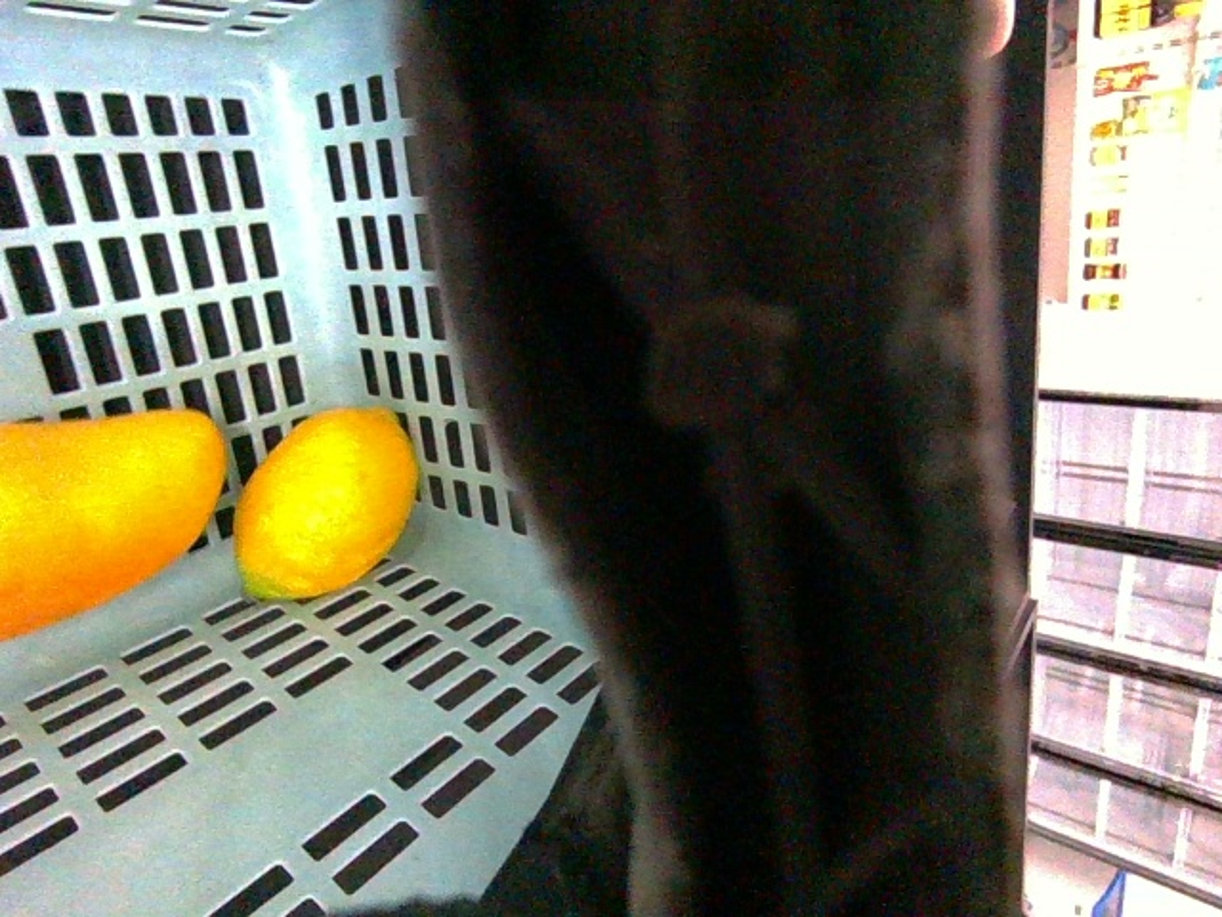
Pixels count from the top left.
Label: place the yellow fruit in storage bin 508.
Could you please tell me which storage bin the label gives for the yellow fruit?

Bin 508

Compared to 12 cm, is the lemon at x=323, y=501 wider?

no

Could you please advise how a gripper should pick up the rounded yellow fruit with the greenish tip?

Grip it gently around its middle so that it is not squashed or allowed to roll away.

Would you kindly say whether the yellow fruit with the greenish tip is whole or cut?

It is whole

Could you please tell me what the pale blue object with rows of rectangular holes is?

A plastic basket

